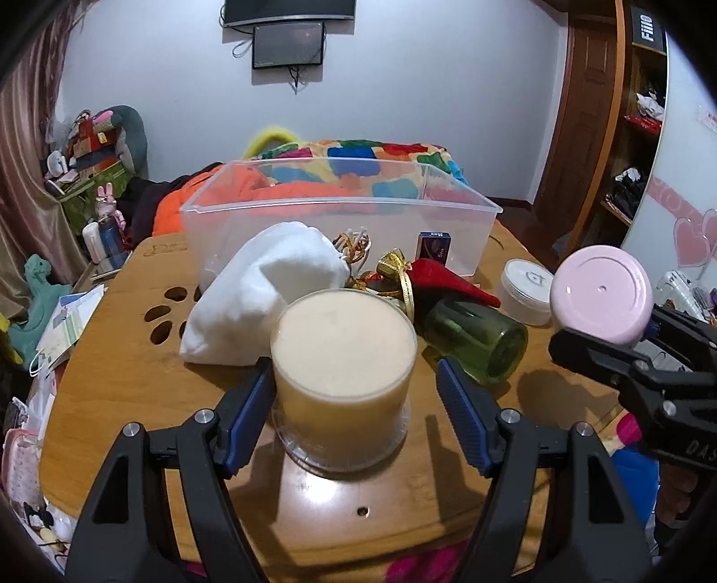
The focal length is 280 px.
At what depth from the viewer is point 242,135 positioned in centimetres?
137.8

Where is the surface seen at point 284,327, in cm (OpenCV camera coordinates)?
(-2.7, 1.4, 9.8)

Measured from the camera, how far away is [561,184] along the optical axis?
1.664 m

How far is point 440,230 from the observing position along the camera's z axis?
21.4cm

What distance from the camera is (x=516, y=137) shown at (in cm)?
170.5

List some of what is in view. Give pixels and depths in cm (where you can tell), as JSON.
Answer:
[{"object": "clear glass jar", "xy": [343, 372]}, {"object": "small dark box", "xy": [434, 247], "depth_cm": 21.4}, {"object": "red cloth", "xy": [444, 278], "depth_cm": 16.9}, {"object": "wooden table", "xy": [112, 359]}, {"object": "green glass bottle", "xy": [475, 341]}, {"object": "clear plastic bin", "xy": [341, 224]}]

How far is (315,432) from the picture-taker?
0.312 feet

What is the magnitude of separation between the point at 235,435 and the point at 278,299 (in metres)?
0.053

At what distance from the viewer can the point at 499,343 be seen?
0.123m

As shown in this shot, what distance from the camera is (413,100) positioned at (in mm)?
1441

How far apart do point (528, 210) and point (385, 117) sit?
1.603 metres

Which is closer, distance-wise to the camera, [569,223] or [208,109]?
[208,109]

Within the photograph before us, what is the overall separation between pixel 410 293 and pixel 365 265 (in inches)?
2.58

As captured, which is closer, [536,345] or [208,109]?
[536,345]

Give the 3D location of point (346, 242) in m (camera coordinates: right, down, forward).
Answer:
(-0.009, -0.033, 0.190)

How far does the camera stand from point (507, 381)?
0.158 meters

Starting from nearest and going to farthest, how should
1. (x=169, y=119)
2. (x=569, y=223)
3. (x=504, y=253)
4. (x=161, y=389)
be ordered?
(x=161, y=389)
(x=504, y=253)
(x=169, y=119)
(x=569, y=223)

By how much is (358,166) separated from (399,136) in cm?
158.1
